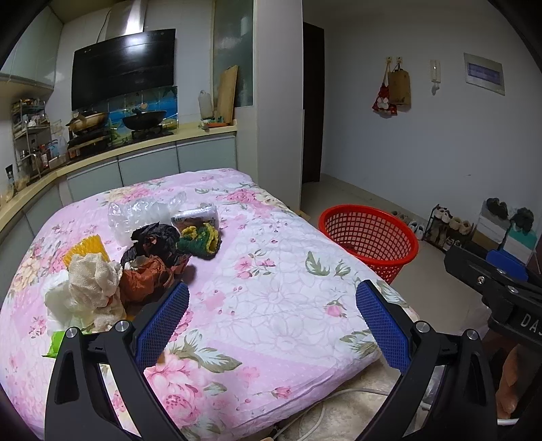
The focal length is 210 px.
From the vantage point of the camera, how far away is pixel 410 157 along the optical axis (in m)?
1.543

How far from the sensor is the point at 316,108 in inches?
83.91

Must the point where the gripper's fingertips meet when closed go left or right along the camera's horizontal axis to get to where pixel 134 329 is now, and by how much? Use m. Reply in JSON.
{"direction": "left", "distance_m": 0.054}

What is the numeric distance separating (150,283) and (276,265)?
152mm

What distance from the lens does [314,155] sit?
2435 millimetres

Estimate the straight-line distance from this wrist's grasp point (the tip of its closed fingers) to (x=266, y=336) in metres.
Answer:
0.080

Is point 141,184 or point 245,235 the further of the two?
point 141,184

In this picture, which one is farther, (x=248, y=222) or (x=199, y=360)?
(x=248, y=222)

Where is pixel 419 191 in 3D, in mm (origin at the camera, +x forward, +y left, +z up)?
(1574, -1382, 319)

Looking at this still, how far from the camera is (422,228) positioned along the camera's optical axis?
1461 millimetres

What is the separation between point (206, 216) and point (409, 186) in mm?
1990

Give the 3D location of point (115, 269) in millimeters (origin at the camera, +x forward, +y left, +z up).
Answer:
(155, 148, -42)

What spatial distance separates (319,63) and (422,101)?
1.268 m

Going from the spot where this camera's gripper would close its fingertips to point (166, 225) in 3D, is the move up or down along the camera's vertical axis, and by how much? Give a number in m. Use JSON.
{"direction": "up", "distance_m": 0.034}

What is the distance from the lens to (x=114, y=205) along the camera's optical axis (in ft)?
0.777

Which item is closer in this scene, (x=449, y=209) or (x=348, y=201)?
(x=449, y=209)

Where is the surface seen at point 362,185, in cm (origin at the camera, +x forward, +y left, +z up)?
(215.1, -102.1, 45.1)

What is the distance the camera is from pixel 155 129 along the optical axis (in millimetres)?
1173

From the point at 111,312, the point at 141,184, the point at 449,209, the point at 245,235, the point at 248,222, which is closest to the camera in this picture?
the point at 111,312

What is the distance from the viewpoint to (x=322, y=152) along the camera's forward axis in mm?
2477

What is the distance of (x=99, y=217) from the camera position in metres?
0.369

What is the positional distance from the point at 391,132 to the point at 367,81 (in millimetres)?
589

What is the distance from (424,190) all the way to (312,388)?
78.94 inches

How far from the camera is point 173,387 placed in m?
0.122

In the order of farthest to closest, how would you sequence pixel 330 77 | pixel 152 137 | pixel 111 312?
pixel 330 77
pixel 152 137
pixel 111 312

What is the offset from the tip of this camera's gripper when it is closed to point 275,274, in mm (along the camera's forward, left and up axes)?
(116, -6, -25)

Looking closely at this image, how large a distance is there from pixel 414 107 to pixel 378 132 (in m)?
0.493
